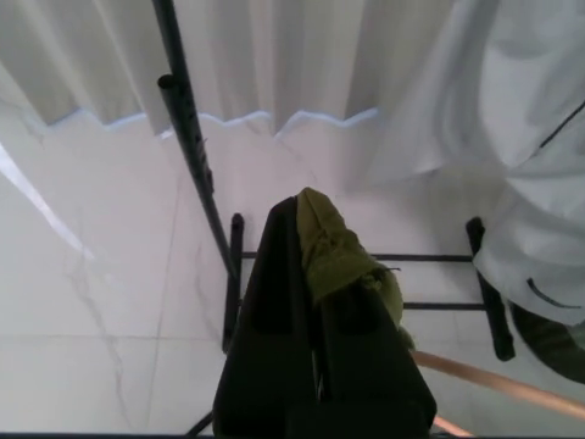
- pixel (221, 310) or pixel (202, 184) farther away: pixel (221, 310)
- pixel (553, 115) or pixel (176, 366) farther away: pixel (176, 366)
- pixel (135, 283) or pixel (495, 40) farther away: pixel (135, 283)
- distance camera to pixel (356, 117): 1392 mm
